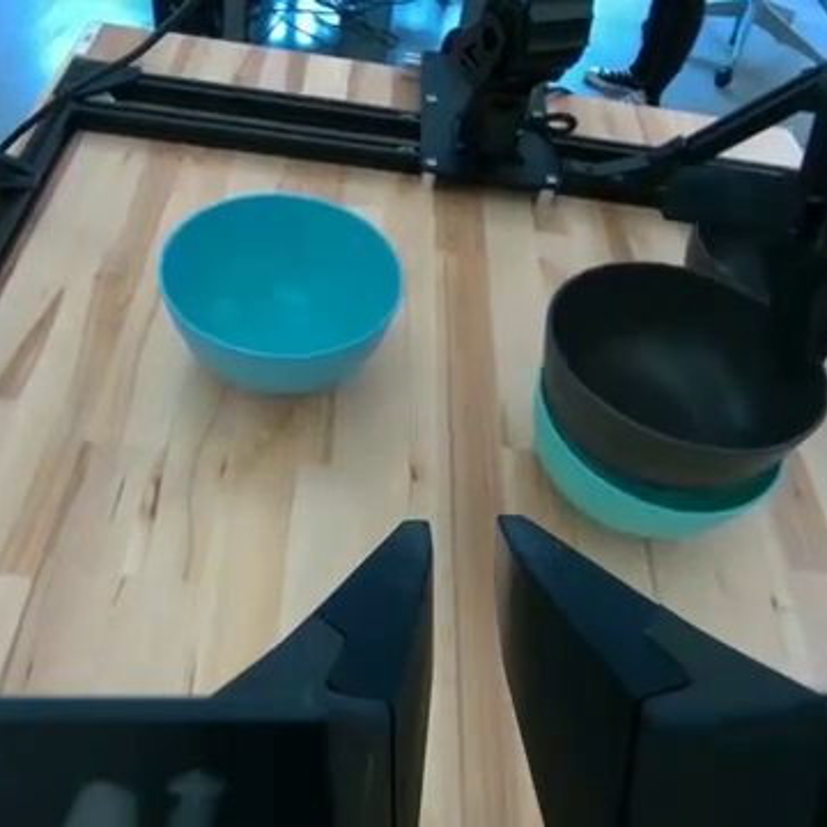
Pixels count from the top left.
Estimate how far from the lens the black bowl at <685, 364> is.
A: 12.7 in
B: 18.1 in
Answer:
B: 18.1 in
Tell me the gap between the fingertips and the blue bowl at <281, 290>.
A: 17.4 in
B: 10.4 in
Answer:
A: 17.4 in
For alignment with the black bowl at <685, 364>, what lateral step should the arm take?
A: 6.7 in to the right
B: 6.7 in to the left
Answer:
A: 6.7 in to the right
